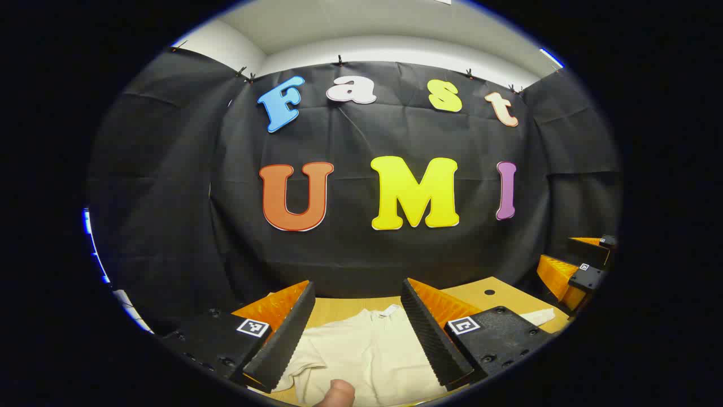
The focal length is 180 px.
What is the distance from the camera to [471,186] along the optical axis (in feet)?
2.072

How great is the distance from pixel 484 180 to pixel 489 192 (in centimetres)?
6.4

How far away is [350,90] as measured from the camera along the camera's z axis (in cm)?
63.9

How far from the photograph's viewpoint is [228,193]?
60.5 centimetres

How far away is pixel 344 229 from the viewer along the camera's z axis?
2.088 feet

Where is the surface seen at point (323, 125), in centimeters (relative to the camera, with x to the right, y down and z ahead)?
(-15.0, -37.8, 64.9)

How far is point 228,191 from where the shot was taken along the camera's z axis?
1.983 feet

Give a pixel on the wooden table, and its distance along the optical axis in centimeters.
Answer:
(497,291), 54.9 centimeters

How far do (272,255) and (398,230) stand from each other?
499mm

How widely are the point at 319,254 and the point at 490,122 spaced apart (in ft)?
3.441

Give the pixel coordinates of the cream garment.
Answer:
[367, 350]

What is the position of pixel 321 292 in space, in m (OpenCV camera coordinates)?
(-0.161, 0.385, 0.640)

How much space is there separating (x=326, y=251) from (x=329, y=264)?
0.061 metres

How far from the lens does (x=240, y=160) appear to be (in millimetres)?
621

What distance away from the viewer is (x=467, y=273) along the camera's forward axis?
647 mm

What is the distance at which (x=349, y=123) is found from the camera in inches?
25.12
